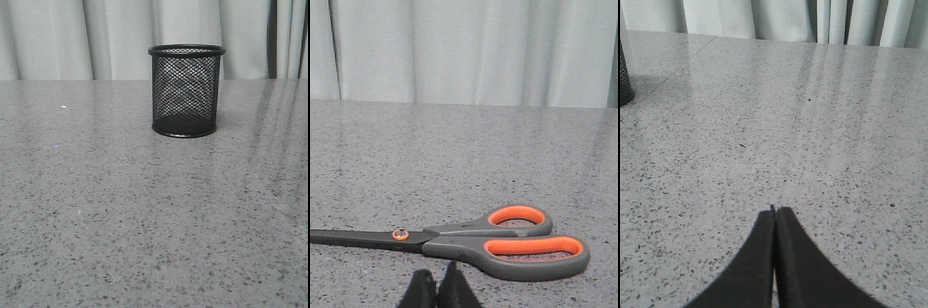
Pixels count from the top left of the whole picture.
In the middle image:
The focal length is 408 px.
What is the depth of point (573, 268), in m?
0.249
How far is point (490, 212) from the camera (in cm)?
29.4
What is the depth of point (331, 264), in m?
0.248
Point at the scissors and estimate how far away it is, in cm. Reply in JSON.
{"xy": [447, 241], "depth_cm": 25.8}
